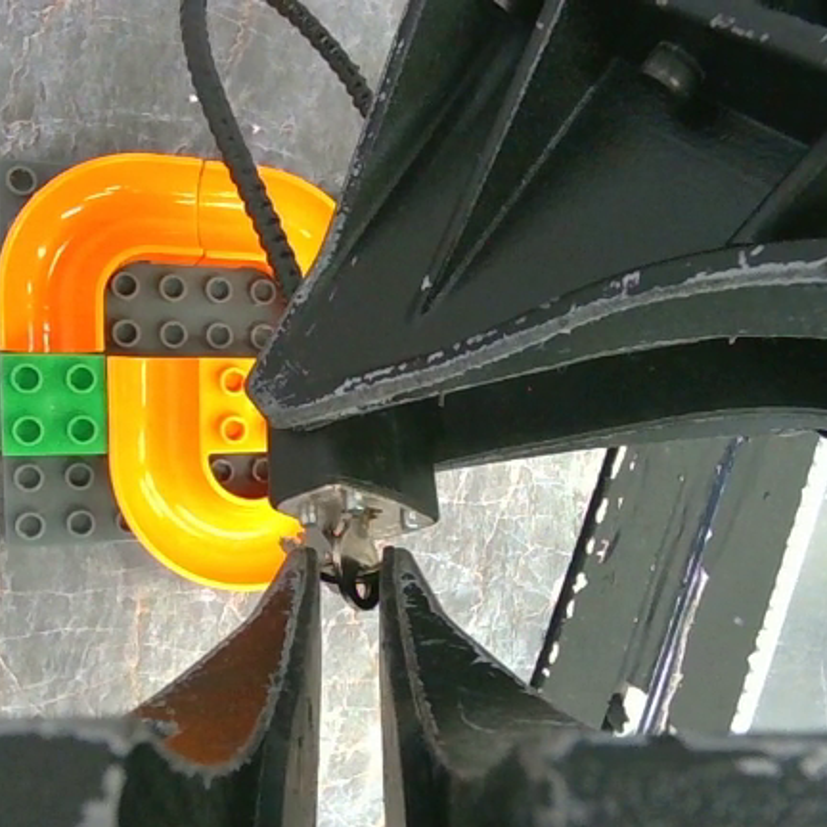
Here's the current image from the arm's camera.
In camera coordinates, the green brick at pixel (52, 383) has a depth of 10 in.
